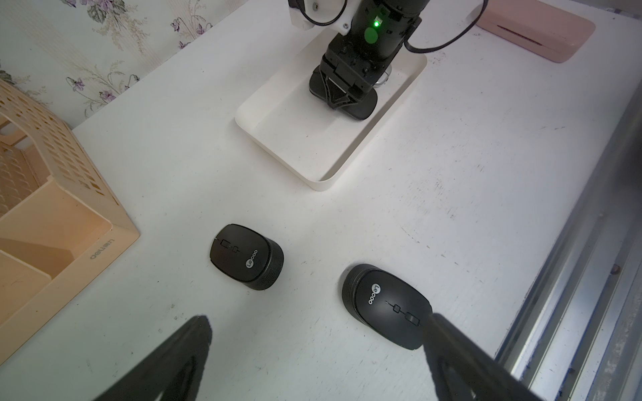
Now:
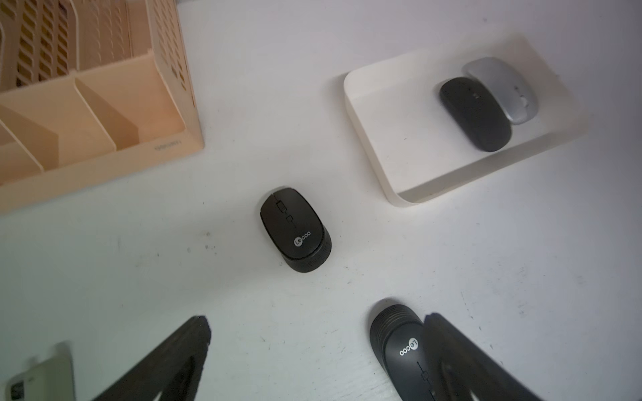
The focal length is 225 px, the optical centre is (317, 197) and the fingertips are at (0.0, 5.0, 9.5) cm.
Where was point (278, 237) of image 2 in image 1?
[232, 270]
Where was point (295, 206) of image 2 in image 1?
[236, 236]
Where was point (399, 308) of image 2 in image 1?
[357, 268]
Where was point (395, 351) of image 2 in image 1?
[366, 304]
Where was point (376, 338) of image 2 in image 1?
[348, 303]
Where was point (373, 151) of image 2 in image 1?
[283, 161]
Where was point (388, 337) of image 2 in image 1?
[355, 295]
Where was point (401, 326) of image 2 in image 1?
[361, 280]
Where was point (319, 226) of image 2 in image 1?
[263, 240]
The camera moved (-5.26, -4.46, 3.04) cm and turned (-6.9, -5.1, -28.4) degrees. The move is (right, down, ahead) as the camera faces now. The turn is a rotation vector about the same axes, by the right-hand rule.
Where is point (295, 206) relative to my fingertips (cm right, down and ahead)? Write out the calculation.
Same point in image 1: (236, 236)
Lens distortion: small
Corrected for the turn = (236, 236) rotated by (6.9, 5.1, 28.4) degrees = (256, 172)
Disparity in x = 256 - 295 = -39 px
Pixels from centre = 256 - 317 = -61 px
Depth = (focal length · move right - pixels from centre · move ahead) / disparity = (225 · (-5.26) - (-61) · 3.04) / (-39) = (-1183.5 - (-185.44)) / (-39) = -998.06 / (-39) = 25.6 cm
Right of the camera = (x - centre x) · depth / focal length = (295 - 317) · 25.6 / 225 = -2.5 cm
Down from the camera = (y - centre y) · depth / focal length = (206 - 197) · 25.6 / 225 = 1.0 cm
From the fingertips = (right, down, depth) - fingertips = (-2.5, 1.0, 25.6) - (0.0, 5.0, 9.5) = (-2.5, -4.0, 16.1) cm
Between the fingers? no
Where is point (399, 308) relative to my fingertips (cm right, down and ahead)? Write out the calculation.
Same point in image 1: (357, 268)
Lens distortion: small
Corrected for the turn = (357, 268) rotated by (6.9, 5.1, 28.4) degrees = (344, 256)
Disparity in x = 344 - 399 = -55 px
Pixels from centre = 344 - 317 = 27 px
Depth = (focal length · move right - pixels from centre · move ahead) / disparity = (225 · (-5.26) - 27 · 3.04) / (-55) = (-1183.5 - 82.08) / (-55) = -1265.58 / (-55) = 23.0 cm
Right of the camera ≈ 8.3 cm
Down from the camera ≈ 10.5 cm
From the fingertips = (right, down, depth) - fingertips = (8.3, 10.5, 23.0) - (0.0, 5.0, 9.5) = (8.3, 5.5, 13.5) cm
Between the fingers? no
